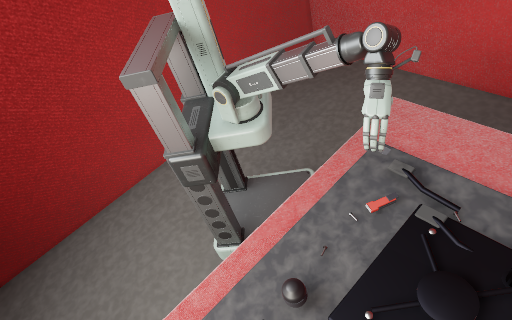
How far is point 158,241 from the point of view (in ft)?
7.09

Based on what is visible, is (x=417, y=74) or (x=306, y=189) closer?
(x=306, y=189)

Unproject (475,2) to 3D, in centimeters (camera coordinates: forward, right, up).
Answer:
(207.7, 135.1, 96.9)

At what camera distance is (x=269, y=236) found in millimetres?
1178

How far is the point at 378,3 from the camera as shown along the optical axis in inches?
100.50

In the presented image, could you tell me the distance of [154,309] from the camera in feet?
6.07

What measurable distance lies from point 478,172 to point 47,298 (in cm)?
237.0

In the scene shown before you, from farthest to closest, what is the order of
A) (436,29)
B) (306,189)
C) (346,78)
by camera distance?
1. (346,78)
2. (436,29)
3. (306,189)

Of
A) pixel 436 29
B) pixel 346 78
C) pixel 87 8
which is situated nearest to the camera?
pixel 87 8

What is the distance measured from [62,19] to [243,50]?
1330 millimetres

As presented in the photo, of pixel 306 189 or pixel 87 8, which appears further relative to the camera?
pixel 87 8

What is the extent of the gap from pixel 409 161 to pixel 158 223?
5.410 feet

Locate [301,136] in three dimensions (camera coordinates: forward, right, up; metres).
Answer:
(2.513, 0.339, 0.175)

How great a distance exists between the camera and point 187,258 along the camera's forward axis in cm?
202.2

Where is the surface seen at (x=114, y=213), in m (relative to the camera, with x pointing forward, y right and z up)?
(2.426, -1.017, -0.385)

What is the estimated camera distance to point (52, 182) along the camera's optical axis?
7.063ft

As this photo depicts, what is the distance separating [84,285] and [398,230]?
188.9 cm

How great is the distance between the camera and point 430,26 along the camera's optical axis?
2.37 metres

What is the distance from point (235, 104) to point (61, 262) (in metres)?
1.79

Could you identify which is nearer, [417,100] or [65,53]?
[65,53]

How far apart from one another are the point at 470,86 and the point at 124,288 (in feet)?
8.83

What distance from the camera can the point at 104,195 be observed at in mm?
2443

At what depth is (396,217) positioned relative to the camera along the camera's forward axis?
1.09 m
